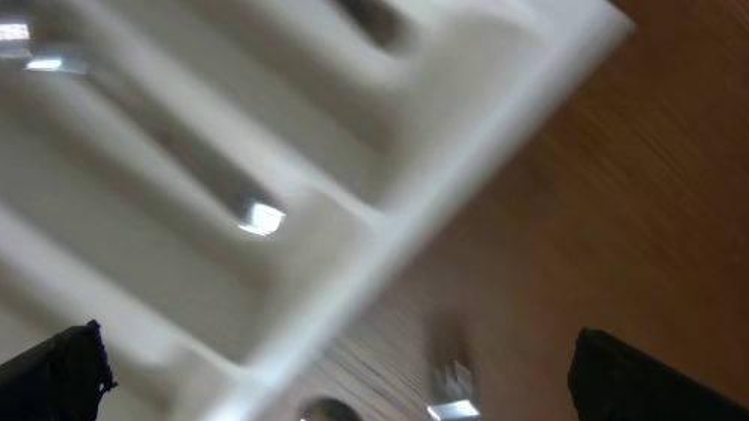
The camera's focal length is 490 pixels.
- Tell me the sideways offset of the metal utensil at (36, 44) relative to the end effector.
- 14.9 centimeters to the left or so.
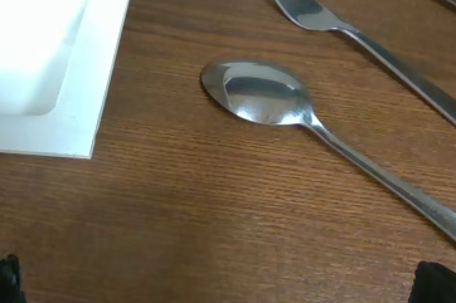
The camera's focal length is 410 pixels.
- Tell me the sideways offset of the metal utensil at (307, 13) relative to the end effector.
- 6.1 centimeters to the right or so.
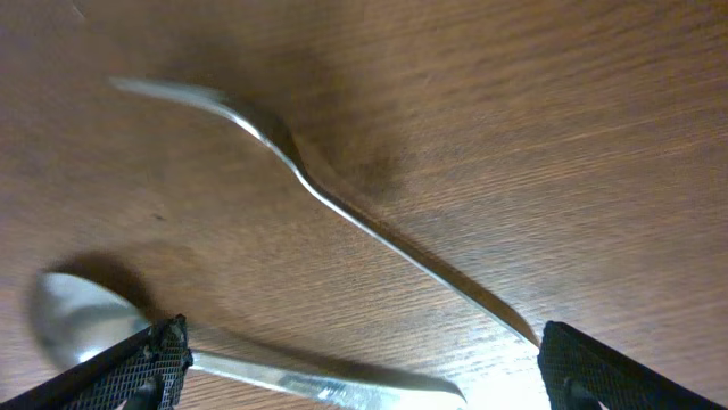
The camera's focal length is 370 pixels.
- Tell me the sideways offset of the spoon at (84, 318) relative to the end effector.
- 11.4 centimeters to the left or so.
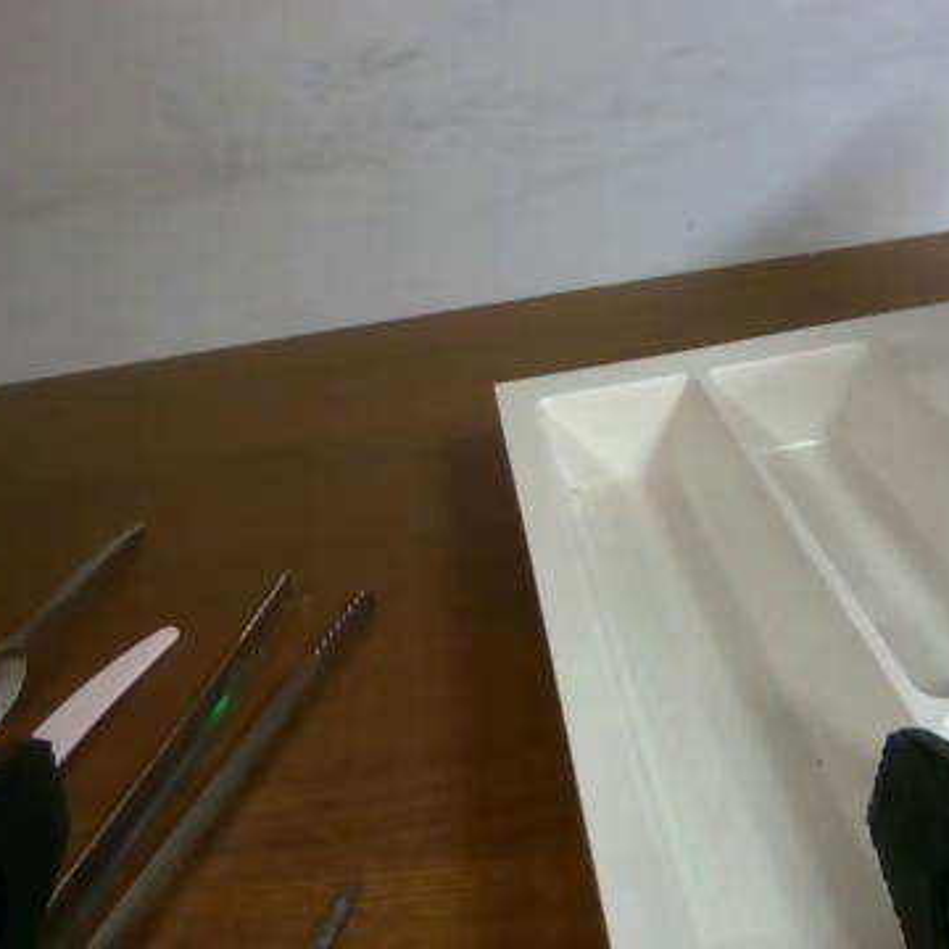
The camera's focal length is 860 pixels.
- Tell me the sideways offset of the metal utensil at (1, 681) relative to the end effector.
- 19.9 centimeters to the left or so.
